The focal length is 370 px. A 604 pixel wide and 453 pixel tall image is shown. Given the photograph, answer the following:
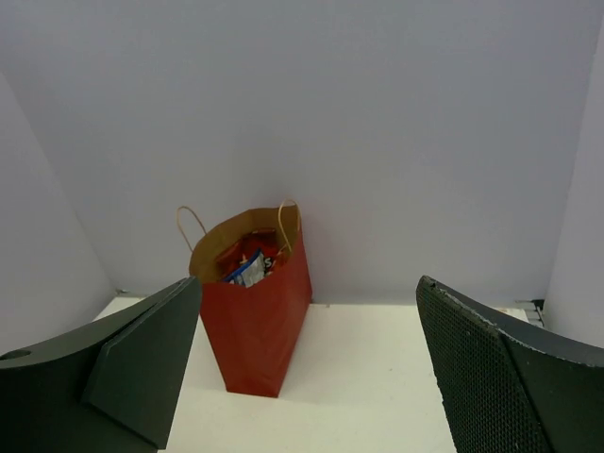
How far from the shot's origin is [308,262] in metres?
0.927

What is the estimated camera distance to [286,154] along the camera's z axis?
2.577 feet

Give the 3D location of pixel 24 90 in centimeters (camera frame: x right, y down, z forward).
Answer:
(-65.8, -32.8, 84.5)

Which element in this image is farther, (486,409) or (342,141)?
(342,141)

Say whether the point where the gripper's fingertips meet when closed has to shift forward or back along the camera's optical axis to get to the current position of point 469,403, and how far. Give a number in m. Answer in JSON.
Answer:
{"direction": "back", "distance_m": 0.050}

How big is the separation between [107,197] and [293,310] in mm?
590

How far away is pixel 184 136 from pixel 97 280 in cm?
56.3

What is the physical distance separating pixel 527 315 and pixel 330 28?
0.715 meters

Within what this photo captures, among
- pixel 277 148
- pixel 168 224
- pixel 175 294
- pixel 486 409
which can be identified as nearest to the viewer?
pixel 486 409

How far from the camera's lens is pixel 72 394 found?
2.74 inches

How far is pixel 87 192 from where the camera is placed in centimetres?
96.7

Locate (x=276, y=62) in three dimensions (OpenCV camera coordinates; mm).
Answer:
(-61, -317, 690)

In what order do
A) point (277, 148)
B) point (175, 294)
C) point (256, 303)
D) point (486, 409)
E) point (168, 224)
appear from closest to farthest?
point (486, 409) → point (175, 294) → point (256, 303) → point (277, 148) → point (168, 224)

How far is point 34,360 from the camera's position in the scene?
0.212ft

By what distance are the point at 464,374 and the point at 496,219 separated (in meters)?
0.740

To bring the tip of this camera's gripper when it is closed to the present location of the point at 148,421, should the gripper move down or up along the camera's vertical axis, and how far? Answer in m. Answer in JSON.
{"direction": "down", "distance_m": 0.034}

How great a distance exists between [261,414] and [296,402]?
0.225 ft

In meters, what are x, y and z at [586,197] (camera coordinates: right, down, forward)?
(0.478, -0.060, 0.633)

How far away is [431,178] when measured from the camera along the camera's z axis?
0.742 metres

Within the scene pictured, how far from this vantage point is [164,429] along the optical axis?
11.4cm

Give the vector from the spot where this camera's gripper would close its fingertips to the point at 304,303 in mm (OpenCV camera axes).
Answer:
(-11, 147, 716)

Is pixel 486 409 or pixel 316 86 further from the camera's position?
pixel 316 86

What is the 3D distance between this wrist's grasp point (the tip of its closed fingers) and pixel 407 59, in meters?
0.608

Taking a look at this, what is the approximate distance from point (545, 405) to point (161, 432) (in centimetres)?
10.2

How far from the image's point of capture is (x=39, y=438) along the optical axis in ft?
0.211

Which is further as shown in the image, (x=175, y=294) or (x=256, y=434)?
(x=256, y=434)

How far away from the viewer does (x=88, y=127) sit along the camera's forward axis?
86.0cm
